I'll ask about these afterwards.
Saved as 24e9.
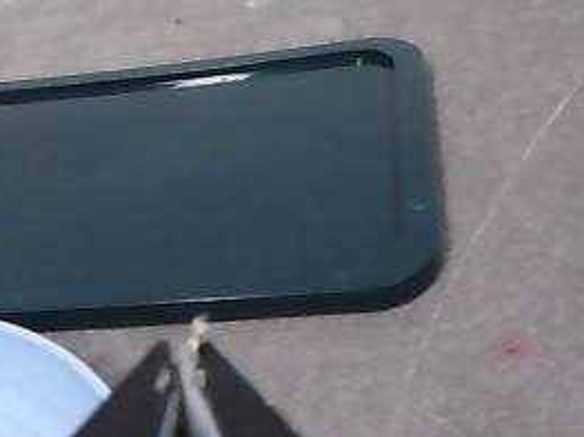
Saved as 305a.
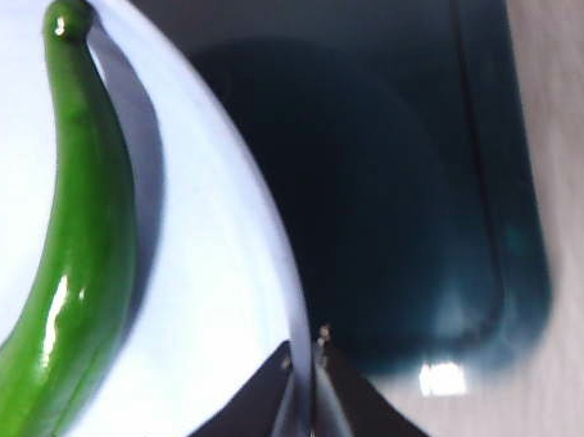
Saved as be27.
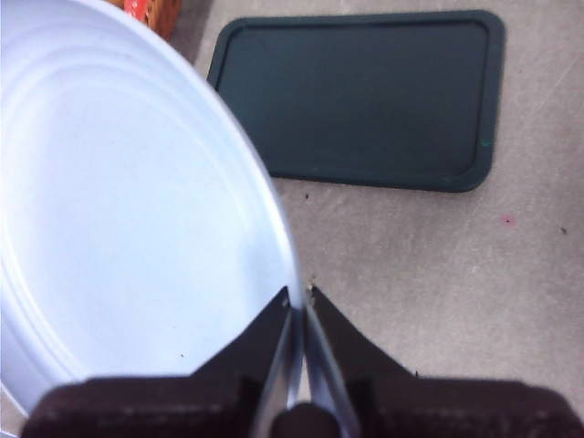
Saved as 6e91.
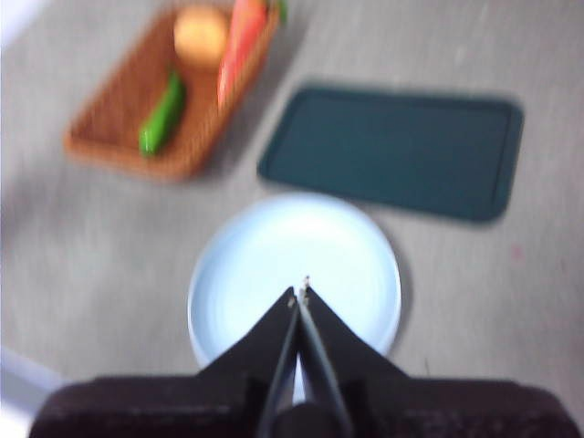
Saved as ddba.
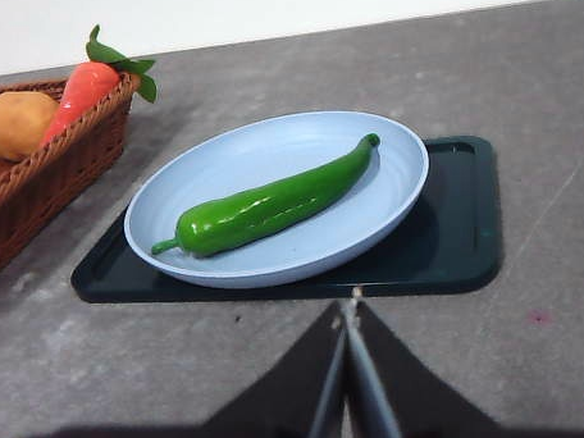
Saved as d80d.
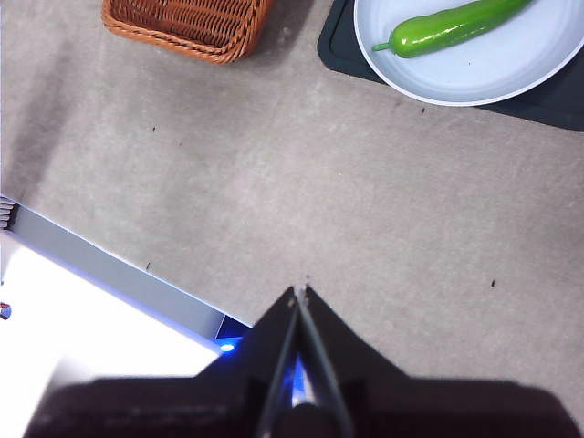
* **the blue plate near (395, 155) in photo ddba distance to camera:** 39 centimetres
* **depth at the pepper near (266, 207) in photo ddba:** 36 centimetres
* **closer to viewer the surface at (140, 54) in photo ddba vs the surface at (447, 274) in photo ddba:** the surface at (447, 274) in photo ddba
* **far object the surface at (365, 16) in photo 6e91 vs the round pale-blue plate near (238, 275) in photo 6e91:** the surface at (365, 16) in photo 6e91
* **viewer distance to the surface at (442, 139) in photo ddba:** 42 centimetres
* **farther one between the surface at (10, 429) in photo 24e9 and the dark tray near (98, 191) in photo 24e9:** the dark tray near (98, 191) in photo 24e9
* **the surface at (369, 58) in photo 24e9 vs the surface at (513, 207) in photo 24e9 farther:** the surface at (369, 58) in photo 24e9
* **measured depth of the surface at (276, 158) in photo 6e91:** 48 centimetres
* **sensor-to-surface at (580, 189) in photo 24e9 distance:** 34 centimetres
